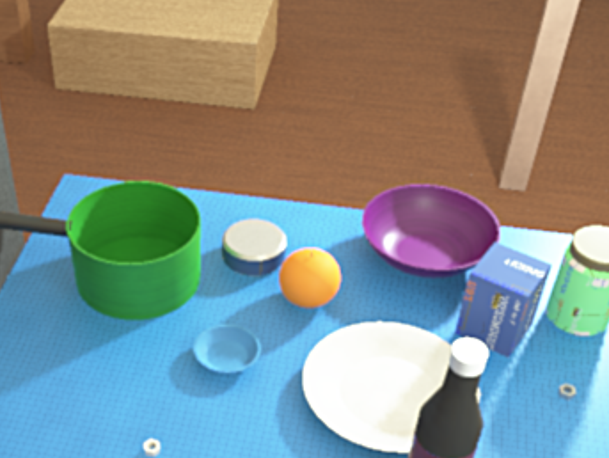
Depth of the jar located at column 590, row 281 from the viewer? I need it in inches. Leave out the unit.
Answer: 45.1
please estimate depth for the surface at column 444, row 352
I need it in inches. Leave out the unit.
Answer: 44.9
what depth is the bowl located at column 226, row 348 at
I need it in inches. Leave out the unit.
Answer: 44.8
What's nearer the camera in this picture, the surface at column 450, row 274 or the bottle located at column 444, row 441?
Answer: bottle located at column 444, row 441
